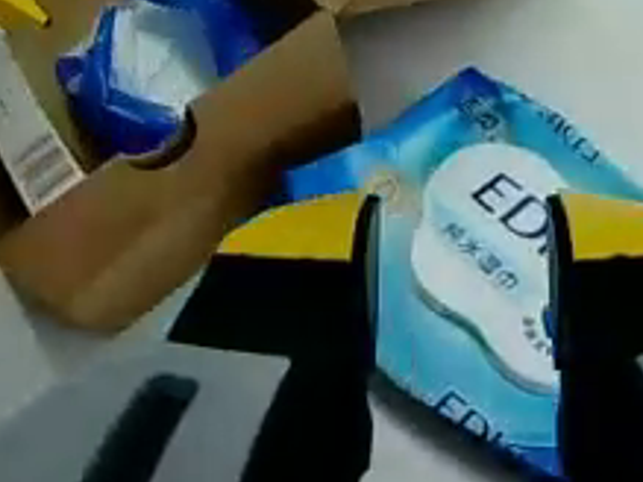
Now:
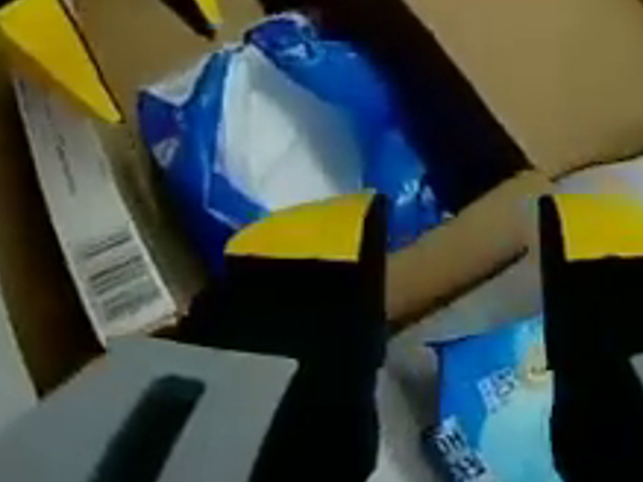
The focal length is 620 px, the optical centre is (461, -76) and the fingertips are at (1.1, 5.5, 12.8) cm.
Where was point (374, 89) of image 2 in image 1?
[224, 6]
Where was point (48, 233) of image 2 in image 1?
out of view
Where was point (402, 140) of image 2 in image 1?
[248, 38]
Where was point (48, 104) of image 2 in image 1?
out of view
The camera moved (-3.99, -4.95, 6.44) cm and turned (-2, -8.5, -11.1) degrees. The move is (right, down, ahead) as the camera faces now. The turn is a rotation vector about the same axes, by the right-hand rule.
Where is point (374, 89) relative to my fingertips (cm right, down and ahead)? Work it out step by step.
Same point in image 1: (224, 6)
Lens distortion: large, but it has little effect on this depth
Without the rotation = (224, 6) rotated by (2, 8.5, 11.1) degrees = (316, -55)
Shift in y = -55 − 89 = -144 px
Pixels from centre = -55 − (-76) = 21 px
Depth = (focal length × move down − pixels from centre × move ahead) / shift = (620 × (-4.95) − 21 × 6.44) / (-144) = (-3069 − 135.24) / (-144) = -3204.24 / (-144) = 22.3 cm
Right of the camera ≈ -3.2 cm
Down from the camera ≈ 6.1 cm
Offset = (right, down, depth) − fingertips = (-3.2, 6.1, 22.3) − (1.1, 5.5, 12.8) = (-4.3, 0.6, 9.5) cm
Between the fingers? no
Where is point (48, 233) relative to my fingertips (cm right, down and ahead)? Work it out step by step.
Same point in image 1: out of view, so can't triangulate
Depth by eye ≈ 15.9 cm
Right of the camera ≈ -14.3 cm
Down from the camera ≈ 10.7 cm
Offset = (right, down, depth) − fingertips = (-14.3, 10.7, 15.9) − (1.1, 5.5, 12.8) = (-15.4, 5.2, 3.1) cm
Between the fingers? no
